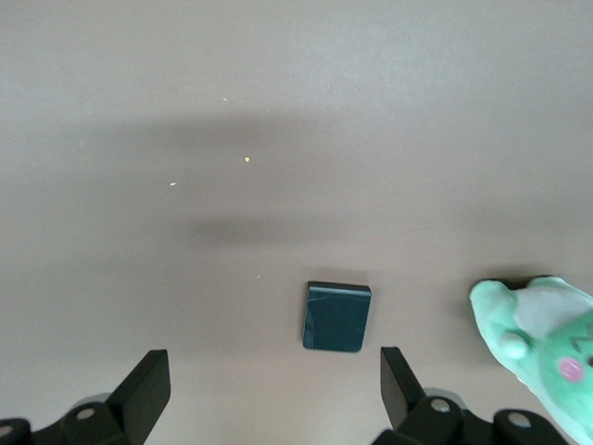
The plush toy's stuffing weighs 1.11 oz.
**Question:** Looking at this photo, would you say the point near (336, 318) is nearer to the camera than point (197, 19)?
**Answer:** No.

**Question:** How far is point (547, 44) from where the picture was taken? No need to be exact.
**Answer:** 0.32 m.

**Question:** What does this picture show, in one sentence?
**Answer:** A gripper's view of a grey surface with a small dark rectangular object and part of a mint green plush toy.

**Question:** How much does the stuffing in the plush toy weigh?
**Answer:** 1.11 oz

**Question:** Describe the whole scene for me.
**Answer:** A plain light grey surface with a few tiny specks on it holds a small dark teal, box-like object near the lower middle. A mint green plush toy with a pink cheek is partly in view at the right edge. Black gripper fingers reach in from the bottom of the frame.

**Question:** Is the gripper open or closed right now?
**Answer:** Open

